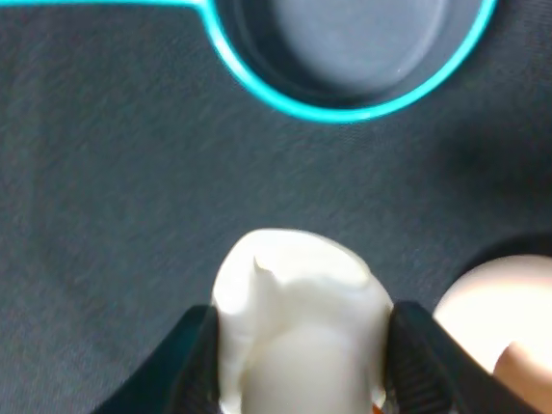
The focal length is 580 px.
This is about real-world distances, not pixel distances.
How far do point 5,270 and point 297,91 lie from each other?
0.604 feet

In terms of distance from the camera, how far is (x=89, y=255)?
0.314 metres

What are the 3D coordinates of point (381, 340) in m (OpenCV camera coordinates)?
(0.021, 0.026, 0.116)

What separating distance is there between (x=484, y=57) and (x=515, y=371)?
0.149m

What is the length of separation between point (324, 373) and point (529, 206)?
0.228m

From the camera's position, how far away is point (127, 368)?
327 millimetres

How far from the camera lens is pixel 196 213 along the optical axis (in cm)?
30.6

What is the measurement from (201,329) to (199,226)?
20.4 cm

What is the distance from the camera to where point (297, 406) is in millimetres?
102

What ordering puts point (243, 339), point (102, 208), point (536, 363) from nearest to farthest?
point (243, 339)
point (536, 363)
point (102, 208)

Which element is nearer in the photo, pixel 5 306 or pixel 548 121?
pixel 548 121

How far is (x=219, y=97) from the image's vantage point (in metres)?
0.293

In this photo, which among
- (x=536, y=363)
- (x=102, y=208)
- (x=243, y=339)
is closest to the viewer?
(x=243, y=339)

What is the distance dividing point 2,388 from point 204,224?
0.494ft

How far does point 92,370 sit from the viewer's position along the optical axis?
32.8 cm

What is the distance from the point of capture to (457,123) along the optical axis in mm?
290

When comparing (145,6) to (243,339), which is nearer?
(243,339)

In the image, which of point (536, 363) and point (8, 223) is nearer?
point (536, 363)

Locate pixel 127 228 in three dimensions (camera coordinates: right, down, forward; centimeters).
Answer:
(-7.8, 1.1, 31.0)

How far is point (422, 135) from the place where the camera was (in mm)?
292

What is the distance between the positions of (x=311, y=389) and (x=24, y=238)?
253 mm

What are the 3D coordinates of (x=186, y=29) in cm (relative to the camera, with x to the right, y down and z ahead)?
(-4.4, -8.7, 28.7)

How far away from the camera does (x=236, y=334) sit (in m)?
0.113
